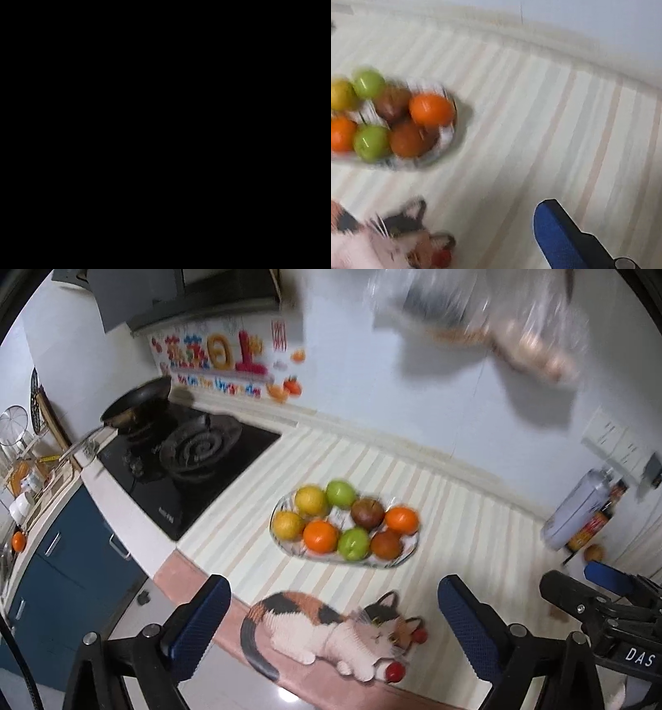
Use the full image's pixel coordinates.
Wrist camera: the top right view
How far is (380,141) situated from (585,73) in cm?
36.4

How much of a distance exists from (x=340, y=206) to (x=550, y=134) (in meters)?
0.339

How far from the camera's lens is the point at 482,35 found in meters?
0.570

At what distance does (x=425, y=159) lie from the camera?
1.367 ft

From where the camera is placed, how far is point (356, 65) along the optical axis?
21.59 inches

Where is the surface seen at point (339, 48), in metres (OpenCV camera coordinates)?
(-0.341, -0.192, 0.579)

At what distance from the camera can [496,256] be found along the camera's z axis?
14.77 inches

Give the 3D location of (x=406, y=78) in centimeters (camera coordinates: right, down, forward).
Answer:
(-16.3, -10.2, 52.6)

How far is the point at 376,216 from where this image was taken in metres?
0.400

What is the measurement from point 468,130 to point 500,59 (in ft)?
0.511

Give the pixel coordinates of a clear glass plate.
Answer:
(446, 137)

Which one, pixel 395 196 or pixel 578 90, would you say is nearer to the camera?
pixel 395 196

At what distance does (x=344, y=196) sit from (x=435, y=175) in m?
0.147

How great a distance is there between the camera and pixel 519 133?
46.5 cm

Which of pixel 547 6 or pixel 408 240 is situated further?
pixel 547 6

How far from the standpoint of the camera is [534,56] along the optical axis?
54.1cm

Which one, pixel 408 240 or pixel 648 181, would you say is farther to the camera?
pixel 648 181

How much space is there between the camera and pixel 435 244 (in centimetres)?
38.3
